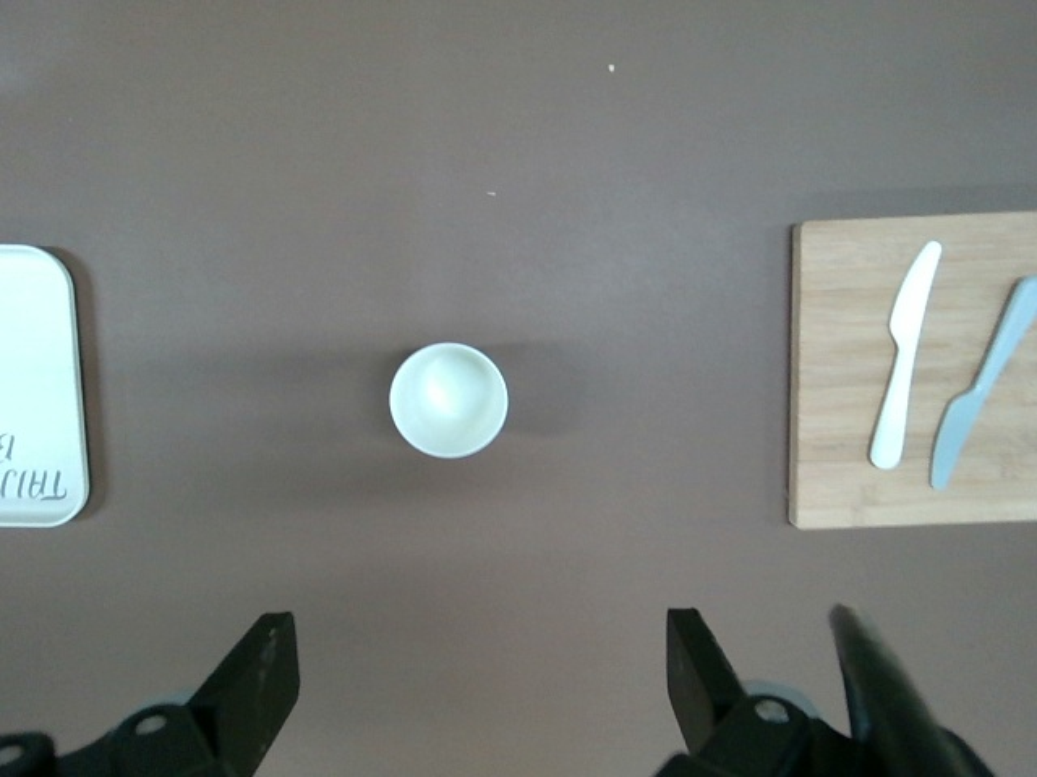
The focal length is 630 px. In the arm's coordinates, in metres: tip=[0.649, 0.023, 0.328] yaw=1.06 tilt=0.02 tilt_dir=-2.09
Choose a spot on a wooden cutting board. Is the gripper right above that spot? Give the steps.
Wooden cutting board: at (844, 373)
Going straight down, the gripper lands at: (513, 418)
Error right in the picture ≈ 0.254 m
Error up in the picture ≈ 0.033 m
Picture right, in the arm's axes = (cos(yaw), sin(yaw)) = (cos(1.06), sin(1.06)) = (0.489, 0.872)
Picture up, in the arm's axes = (-sin(yaw), cos(yaw)) = (-0.872, 0.489)
Move = error right · picture right + error up · picture up = 0.254 · (0.489, 0.872) + 0.033 · (-0.872, 0.489) = (0.095, 0.238) m
New position = tip + move = (0.649, 0.023) + (0.095, 0.238) = (0.744, 0.261) m
Length of the move = √(0.095² + 0.238²) = 0.256 m
Lined up (within 0.02 m)? 0.256 ≥ 0.02, so no
